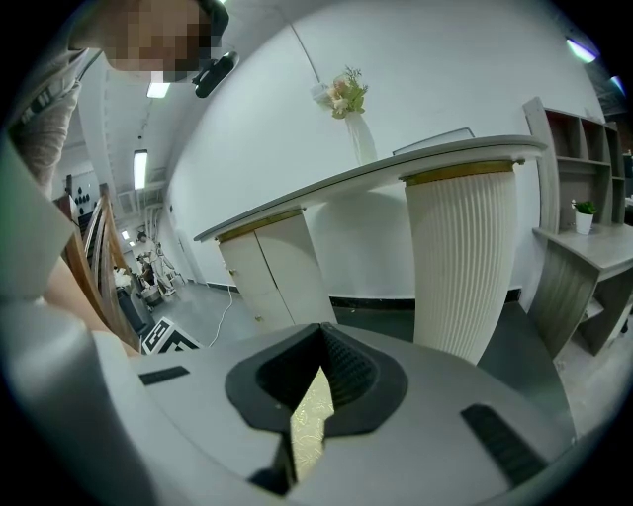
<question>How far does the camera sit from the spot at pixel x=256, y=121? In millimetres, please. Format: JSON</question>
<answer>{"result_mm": 808}</answer>
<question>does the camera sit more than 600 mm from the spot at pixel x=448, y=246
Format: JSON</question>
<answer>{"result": false}</answer>
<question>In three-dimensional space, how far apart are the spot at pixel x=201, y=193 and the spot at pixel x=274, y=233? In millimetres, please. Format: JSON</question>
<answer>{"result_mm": 1713}</answer>
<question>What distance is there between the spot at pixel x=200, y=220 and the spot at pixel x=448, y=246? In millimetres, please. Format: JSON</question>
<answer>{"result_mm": 2399}</answer>
